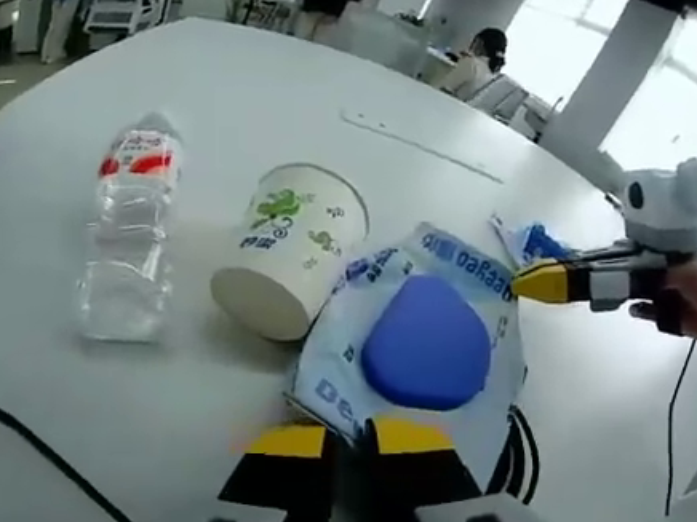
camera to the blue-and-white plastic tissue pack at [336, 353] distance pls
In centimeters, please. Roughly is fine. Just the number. 15
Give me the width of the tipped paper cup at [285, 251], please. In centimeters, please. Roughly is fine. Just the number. 5
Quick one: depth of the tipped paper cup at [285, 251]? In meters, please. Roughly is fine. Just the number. 0.15
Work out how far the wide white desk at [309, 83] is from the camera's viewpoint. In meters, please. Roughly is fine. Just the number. 0.50
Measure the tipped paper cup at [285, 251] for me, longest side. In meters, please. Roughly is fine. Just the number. 0.10
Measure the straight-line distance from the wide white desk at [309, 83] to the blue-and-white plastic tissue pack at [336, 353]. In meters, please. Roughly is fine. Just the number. 0.50
